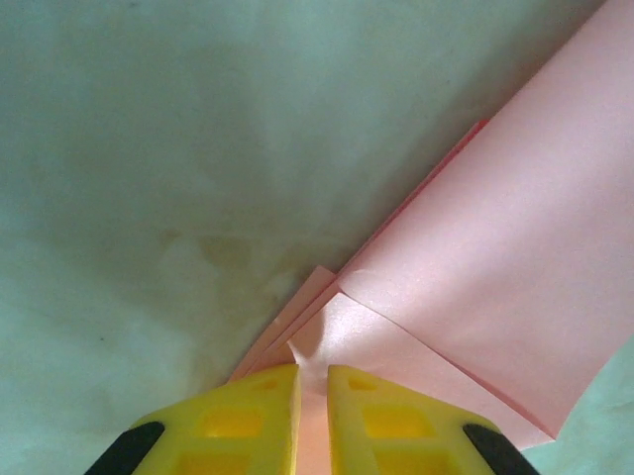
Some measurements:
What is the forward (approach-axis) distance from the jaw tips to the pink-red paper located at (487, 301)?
~1.4 cm
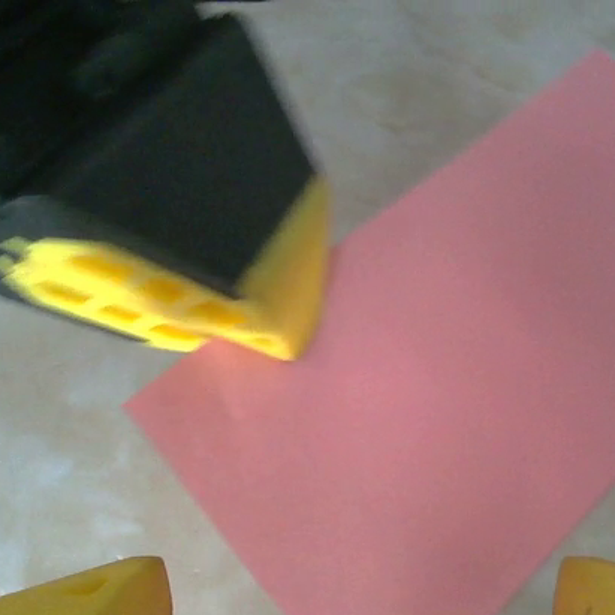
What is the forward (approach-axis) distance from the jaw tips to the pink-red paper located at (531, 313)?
~10.5 cm
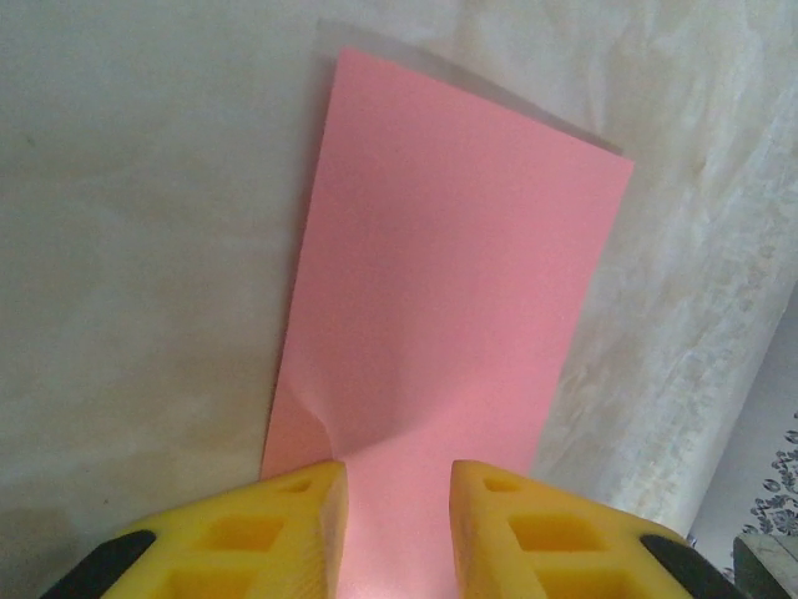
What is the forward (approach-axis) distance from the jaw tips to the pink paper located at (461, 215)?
~2.1 cm
